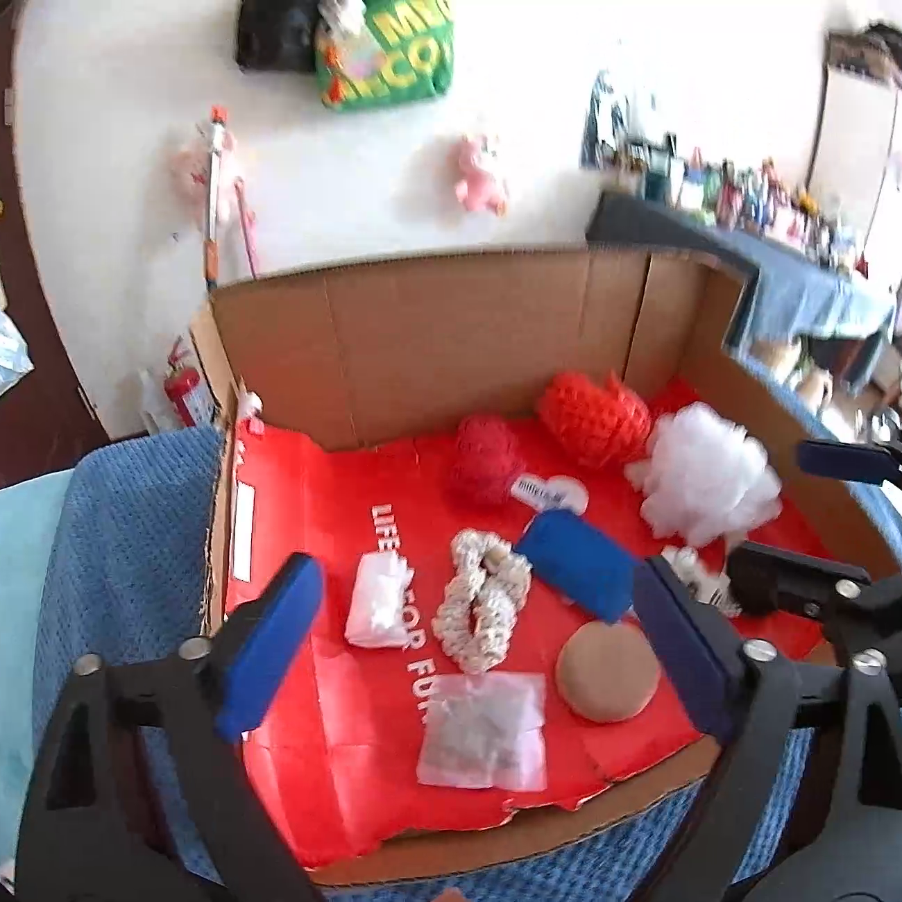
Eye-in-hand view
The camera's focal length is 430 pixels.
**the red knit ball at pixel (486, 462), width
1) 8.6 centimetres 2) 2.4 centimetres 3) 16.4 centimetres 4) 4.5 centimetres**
4

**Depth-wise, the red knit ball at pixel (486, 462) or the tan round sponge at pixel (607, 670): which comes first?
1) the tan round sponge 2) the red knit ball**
1

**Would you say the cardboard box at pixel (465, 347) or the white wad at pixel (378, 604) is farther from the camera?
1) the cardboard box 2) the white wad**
1

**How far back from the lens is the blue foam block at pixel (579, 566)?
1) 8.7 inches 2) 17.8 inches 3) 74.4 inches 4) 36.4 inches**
1

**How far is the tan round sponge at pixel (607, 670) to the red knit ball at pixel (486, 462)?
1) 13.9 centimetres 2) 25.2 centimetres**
1

